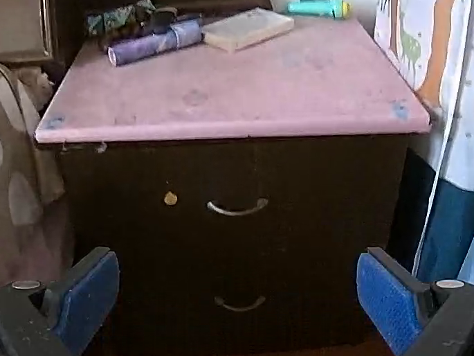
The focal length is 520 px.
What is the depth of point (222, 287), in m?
0.75
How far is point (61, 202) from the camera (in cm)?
73.9
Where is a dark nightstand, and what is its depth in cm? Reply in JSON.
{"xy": [237, 226], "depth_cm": 68.8}
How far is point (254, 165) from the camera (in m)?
0.63
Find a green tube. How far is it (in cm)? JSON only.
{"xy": [318, 7], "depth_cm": 90.0}
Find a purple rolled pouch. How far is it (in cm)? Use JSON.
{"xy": [156, 44], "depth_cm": 75.3}
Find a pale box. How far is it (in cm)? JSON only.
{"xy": [249, 28], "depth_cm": 80.5}
